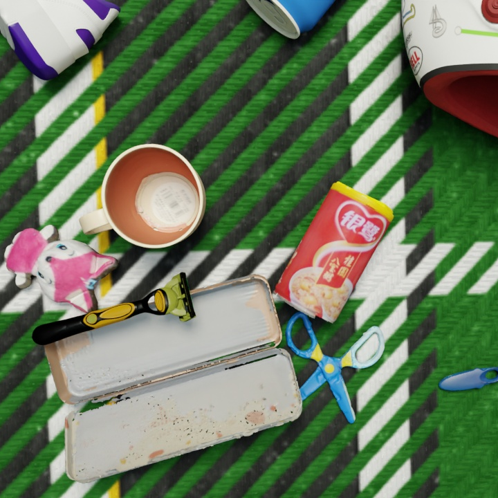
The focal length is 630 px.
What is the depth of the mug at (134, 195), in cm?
56.5
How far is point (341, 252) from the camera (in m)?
0.574
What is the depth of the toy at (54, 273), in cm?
58.5
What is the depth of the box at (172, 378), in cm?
59.4
